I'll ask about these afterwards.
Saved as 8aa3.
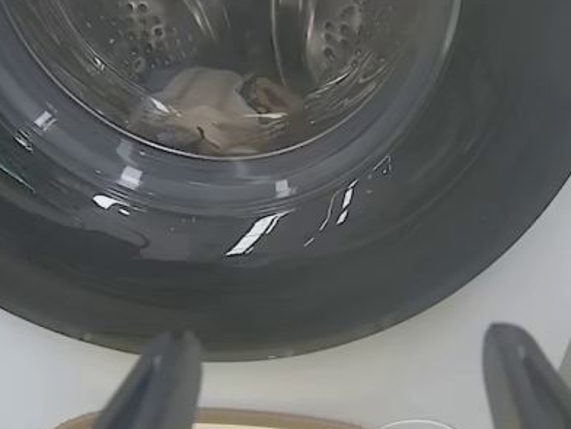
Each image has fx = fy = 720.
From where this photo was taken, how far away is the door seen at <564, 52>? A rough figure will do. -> 36 cm
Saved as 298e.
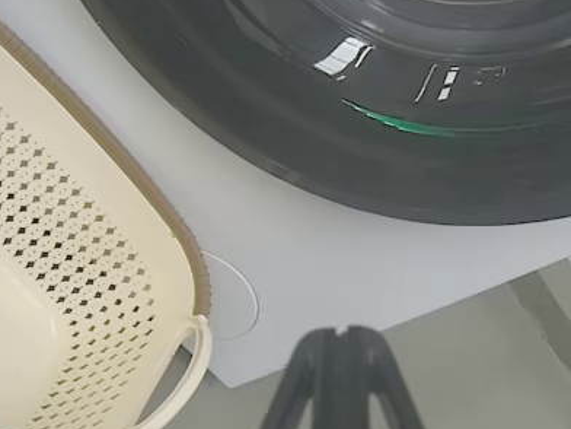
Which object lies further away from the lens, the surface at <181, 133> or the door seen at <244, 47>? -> The surface at <181, 133>
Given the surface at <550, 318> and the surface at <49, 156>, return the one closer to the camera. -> The surface at <49, 156>
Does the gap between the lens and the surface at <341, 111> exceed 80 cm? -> Nope
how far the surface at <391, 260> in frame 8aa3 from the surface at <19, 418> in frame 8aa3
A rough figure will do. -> 31 cm
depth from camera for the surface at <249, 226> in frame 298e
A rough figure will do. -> 53 cm
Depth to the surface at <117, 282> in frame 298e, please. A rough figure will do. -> 55 cm
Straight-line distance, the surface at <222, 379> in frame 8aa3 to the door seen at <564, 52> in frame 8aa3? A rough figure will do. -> 33 cm
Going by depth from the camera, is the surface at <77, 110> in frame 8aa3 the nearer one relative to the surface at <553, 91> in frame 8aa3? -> Nope
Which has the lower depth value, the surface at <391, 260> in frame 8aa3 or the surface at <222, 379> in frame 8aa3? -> The surface at <391, 260> in frame 8aa3
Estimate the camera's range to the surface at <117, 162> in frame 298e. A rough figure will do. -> 51 cm
